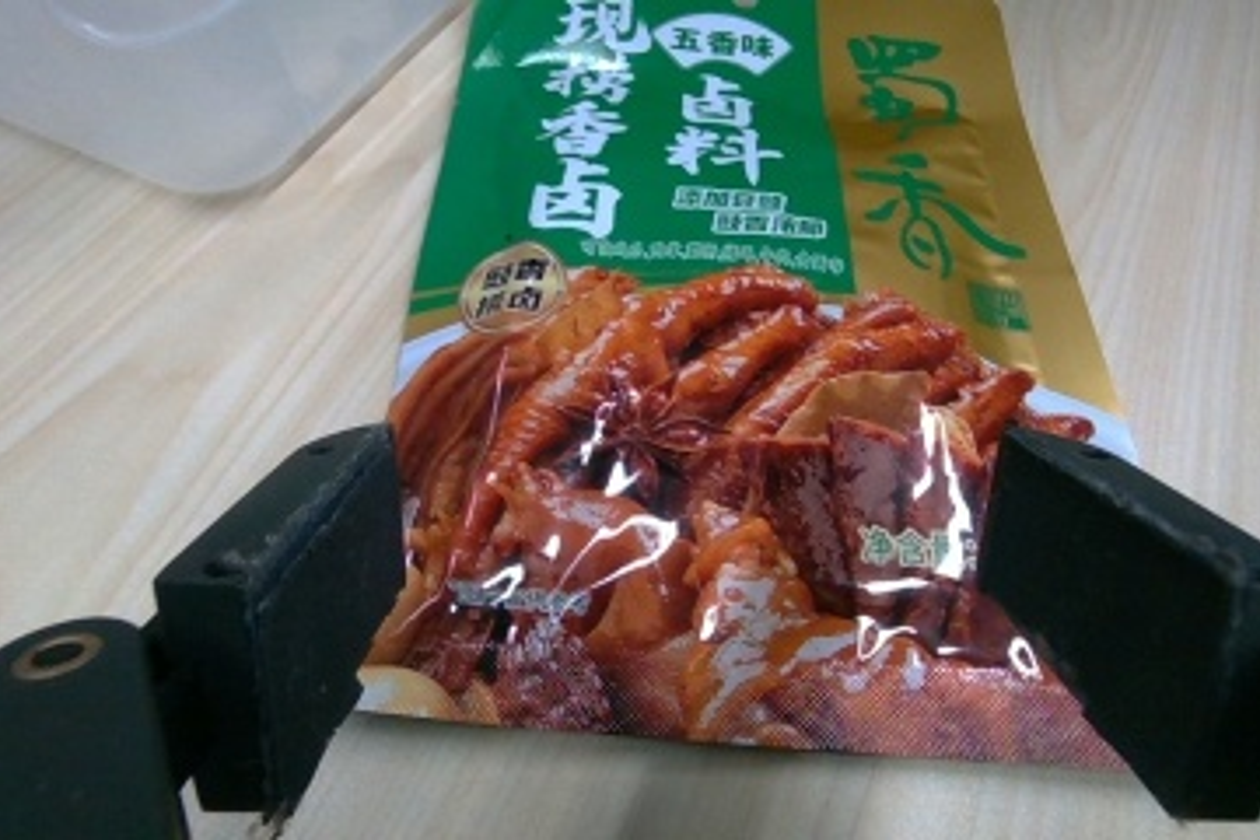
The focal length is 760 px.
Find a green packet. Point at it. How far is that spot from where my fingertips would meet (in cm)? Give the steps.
Where the fingertips would meet: at (695, 463), depth ≈ 11.2 cm
Green packet: at (747, 302), depth ≈ 16.9 cm
Forward = object depth − fingertip depth = 16.9 − 11.2 = 5.7 cm
Right of the fingertips ≈ 1.7 cm
Down from the fingertips ≈ -3.2 cm
Distance = √(forward² + right² + down²) = √(5.7² + 1.7² + (-3.2)²) = 6.8 cm
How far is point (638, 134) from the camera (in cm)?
19.8
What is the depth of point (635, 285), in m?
0.172
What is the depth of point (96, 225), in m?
0.192
